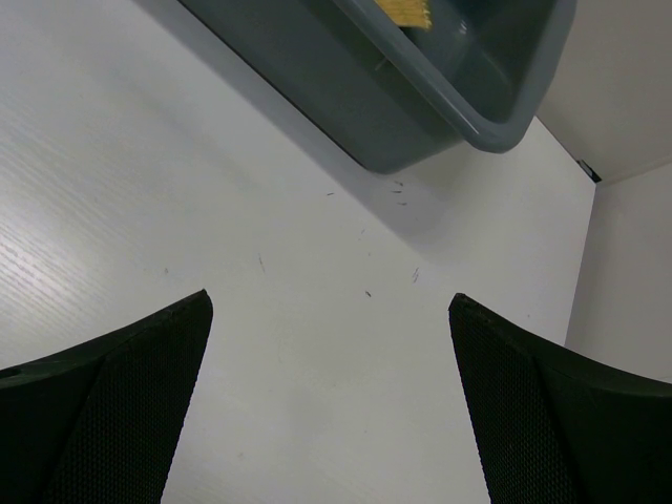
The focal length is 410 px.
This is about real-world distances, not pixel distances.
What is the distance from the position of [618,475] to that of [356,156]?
1.190ft

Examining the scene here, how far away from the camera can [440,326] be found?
0.411 meters

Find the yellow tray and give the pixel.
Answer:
(404, 11)

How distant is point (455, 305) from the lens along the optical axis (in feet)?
0.463

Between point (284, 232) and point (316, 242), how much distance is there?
0.102ft

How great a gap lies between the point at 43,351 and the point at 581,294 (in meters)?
0.579

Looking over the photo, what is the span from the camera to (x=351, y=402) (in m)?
0.340

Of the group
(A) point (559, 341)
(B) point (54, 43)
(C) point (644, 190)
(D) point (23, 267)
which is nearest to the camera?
(D) point (23, 267)

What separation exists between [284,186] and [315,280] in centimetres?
8.7

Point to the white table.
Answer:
(158, 189)

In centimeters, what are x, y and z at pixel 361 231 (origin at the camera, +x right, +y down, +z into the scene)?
(1.5, -1.7, 39.1)

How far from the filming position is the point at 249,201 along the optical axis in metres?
0.339

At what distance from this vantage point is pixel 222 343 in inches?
11.78

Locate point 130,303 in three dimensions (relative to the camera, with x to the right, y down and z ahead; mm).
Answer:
(-144, 37, 276)

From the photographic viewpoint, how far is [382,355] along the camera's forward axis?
36.7cm

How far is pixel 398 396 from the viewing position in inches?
14.37

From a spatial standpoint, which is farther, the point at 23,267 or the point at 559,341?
the point at 559,341

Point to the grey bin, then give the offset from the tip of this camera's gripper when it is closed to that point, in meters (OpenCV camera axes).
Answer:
(420, 105), offset (0.061, -0.124, 0.151)

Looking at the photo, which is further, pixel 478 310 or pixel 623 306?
pixel 623 306

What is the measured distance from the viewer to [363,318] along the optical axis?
367 millimetres
